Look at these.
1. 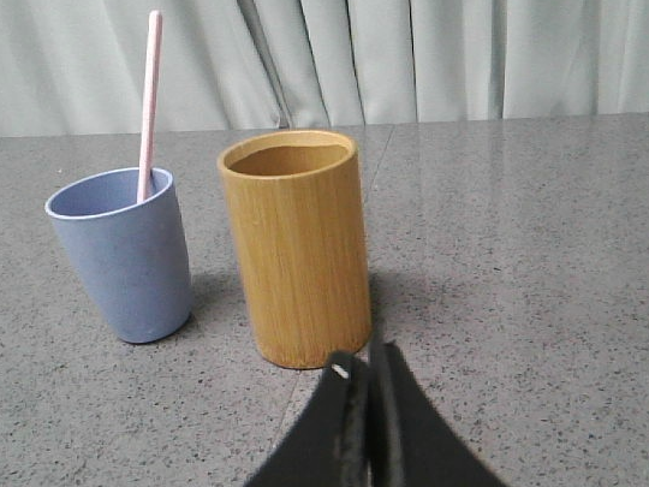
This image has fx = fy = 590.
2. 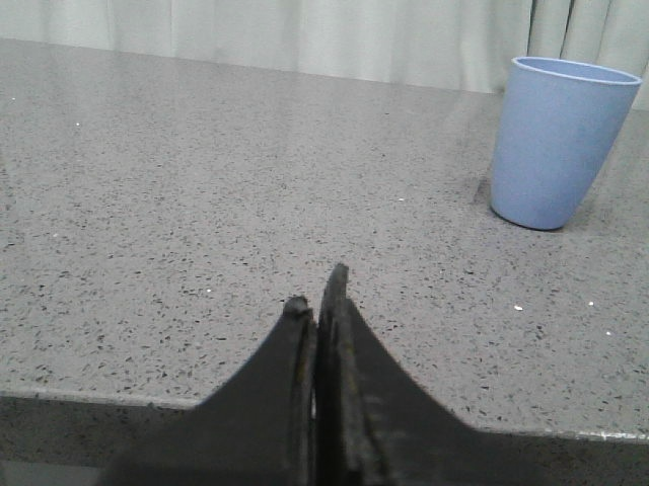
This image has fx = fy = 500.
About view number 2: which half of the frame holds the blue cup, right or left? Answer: Right
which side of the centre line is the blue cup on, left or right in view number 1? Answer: Left
